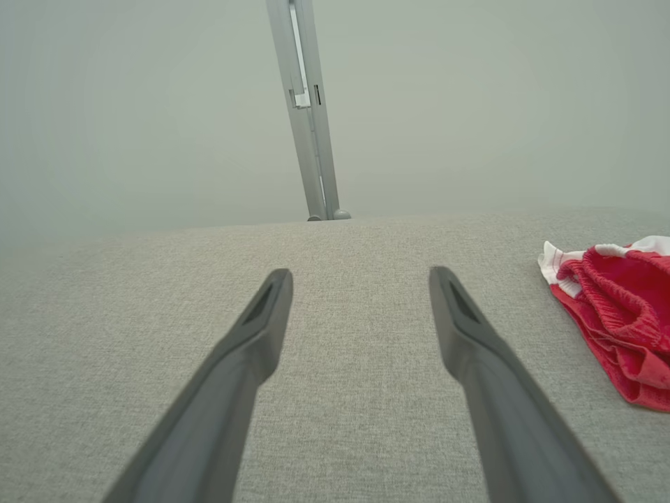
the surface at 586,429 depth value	17.8 centimetres
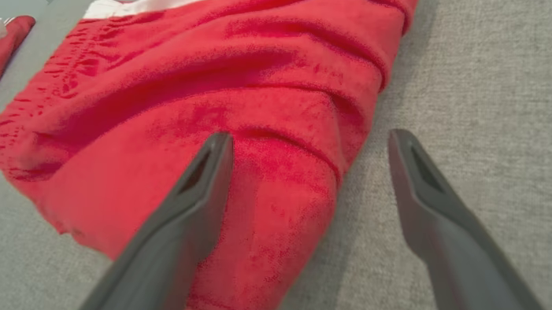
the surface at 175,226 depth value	8.0 centimetres
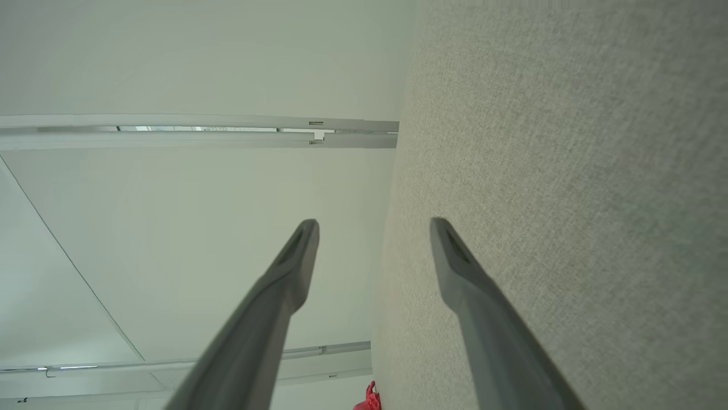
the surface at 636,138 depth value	10.0 centimetres
